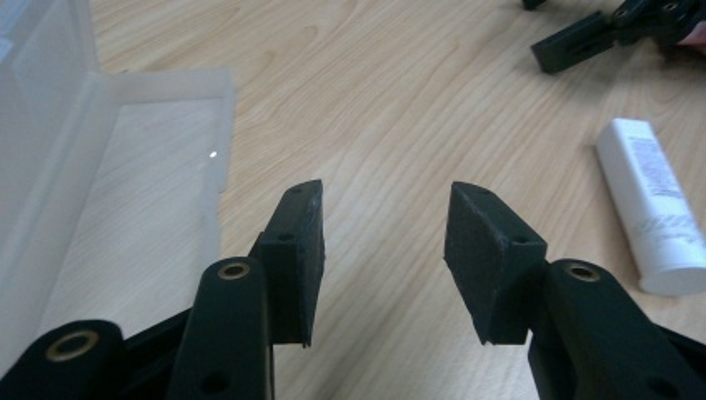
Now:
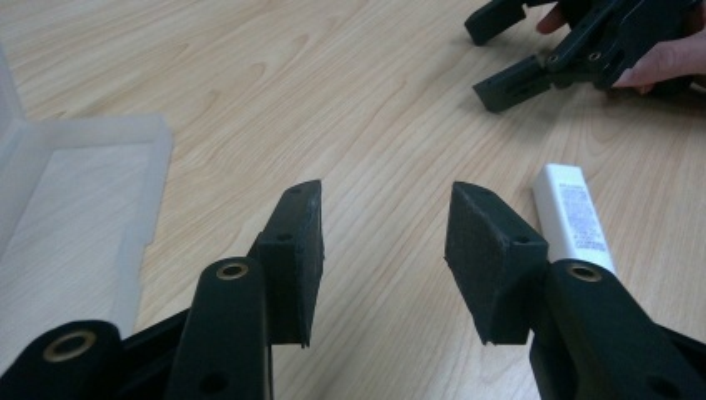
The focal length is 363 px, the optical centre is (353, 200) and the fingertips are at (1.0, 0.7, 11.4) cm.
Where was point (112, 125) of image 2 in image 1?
[177, 81]
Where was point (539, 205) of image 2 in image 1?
[605, 161]
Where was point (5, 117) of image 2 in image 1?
[86, 67]
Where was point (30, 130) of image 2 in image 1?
[103, 84]
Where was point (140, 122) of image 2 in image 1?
[204, 78]
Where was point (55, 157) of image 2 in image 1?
[125, 111]
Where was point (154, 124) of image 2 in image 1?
[217, 80]
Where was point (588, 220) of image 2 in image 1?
[661, 171]
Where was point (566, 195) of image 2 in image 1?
[637, 148]
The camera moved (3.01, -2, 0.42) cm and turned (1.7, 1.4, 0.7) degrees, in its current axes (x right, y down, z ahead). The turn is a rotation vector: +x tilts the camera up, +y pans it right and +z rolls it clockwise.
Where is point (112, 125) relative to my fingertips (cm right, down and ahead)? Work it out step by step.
Same point in image 1: (177, 81)
Lens distortion: small
Corrected for the turn = (177, 81) rotated by (-1.7, -1.4, -0.7) degrees = (166, 94)
Parallax in x = 166 − 112 = 54 px
Pixels from centre = 166 − 353 = -187 px
Depth = (focal length × move right − pixels from centre × move ahead) ÷ parallax = (363 × 3.01 − (-187) × 0.42) ÷ 54 = (1092.63 − (-78.54)) ÷ 54 = 1171.17 ÷ 54 = 21.7 cm
Right of the camera ≈ -14.6 cm
Down from the camera ≈ -4.5 cm
Offset = (right, down, depth) − fingertips = (-14.6, -4.5, 21.7) − (1.0, 0.7, 11.4) = (-15.6, -5.2, 10.3) cm
Between the fingers? no
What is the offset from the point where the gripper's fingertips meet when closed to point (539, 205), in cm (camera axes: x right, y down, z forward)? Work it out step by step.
Same point in image 1: (605, 161)
Lens distortion: small
Corrected for the turn = (605, 161) rotated by (-1.7, -1.4, -0.7) degrees = (591, 169)
Parallax in x = 591 − 539 = 52 px
Pixels from centre = 591 − 353 = 238 px
Depth = (focal length × move right − pixels from centre × move ahead) ÷ parallax = (363 × 3.01 − 238 × 0.42) ÷ 52 = (1092.63 − 99.96) ÷ 52 = 992.67 ÷ 52 = 19.1 cm
Right of the camera = (x − centre x) × depth ÷ focal length = (539 − 353) × 19.1 ÷ 363 = 9.8 cm
Down from the camera = (y − centre y) × depth ÷ focal length = (205 − 200) × 19.1 ÷ 363 = 0.3 cm
Offset = (right, down, depth) − fingertips = (9.8, 0.3, 19.1) − (1.0, 0.7, 11.4) = (8.8, -0.4, 7.7) cm
Between the fingers? no
